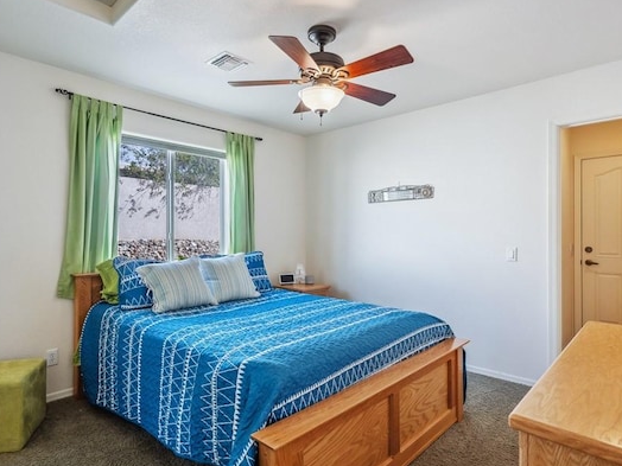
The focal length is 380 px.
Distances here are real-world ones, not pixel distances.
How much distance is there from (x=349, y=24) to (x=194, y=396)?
2184mm

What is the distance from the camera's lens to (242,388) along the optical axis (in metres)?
1.62

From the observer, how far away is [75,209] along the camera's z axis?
2900 millimetres

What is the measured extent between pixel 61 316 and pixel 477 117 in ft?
12.6

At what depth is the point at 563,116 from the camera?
9.86ft

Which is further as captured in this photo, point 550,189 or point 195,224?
point 195,224

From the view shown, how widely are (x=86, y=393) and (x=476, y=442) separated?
105 inches

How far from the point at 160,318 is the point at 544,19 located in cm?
293

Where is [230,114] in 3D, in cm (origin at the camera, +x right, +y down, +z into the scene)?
(-84, -124, 399)

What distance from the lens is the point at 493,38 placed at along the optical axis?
2437mm

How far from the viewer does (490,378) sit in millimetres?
3299

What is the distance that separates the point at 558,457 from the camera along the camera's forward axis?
2.71ft

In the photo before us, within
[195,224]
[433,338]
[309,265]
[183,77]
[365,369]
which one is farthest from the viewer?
[309,265]

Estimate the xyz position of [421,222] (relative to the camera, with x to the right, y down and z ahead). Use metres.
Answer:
(1.11, -0.11, 3.83)

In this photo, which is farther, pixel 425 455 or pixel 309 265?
pixel 309 265

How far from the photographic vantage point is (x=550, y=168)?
120 inches

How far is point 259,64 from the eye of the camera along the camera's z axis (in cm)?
275

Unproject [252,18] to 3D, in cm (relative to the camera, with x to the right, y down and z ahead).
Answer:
(-33, -122, 217)

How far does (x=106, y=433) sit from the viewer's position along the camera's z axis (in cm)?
234

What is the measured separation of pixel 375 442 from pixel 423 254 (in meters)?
2.28

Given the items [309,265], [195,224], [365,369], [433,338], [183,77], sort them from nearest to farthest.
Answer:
[365,369] → [433,338] → [183,77] → [195,224] → [309,265]

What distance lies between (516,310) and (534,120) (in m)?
1.58

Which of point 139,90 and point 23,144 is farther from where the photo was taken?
point 139,90
